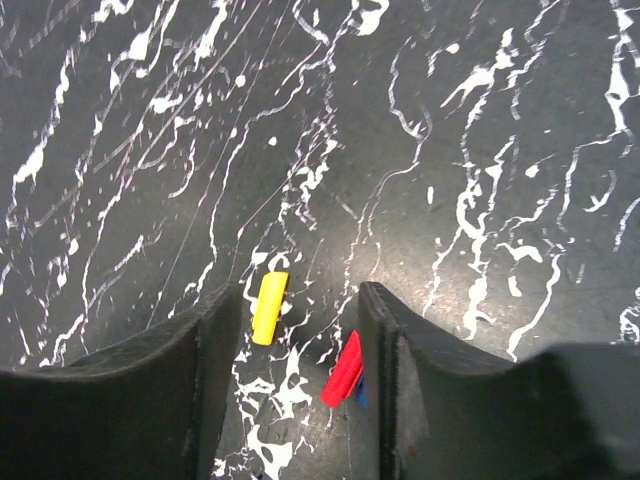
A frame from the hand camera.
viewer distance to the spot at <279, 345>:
22.8 centimetres.
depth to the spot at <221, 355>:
10.9 centimetres.
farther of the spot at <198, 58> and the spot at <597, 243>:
The spot at <198, 58>.
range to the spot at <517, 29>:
23.9 centimetres.
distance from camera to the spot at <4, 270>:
25.6 centimetres.
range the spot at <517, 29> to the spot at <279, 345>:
24.0 centimetres.
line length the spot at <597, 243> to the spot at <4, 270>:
36.4 centimetres.
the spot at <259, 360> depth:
22.8 centimetres.
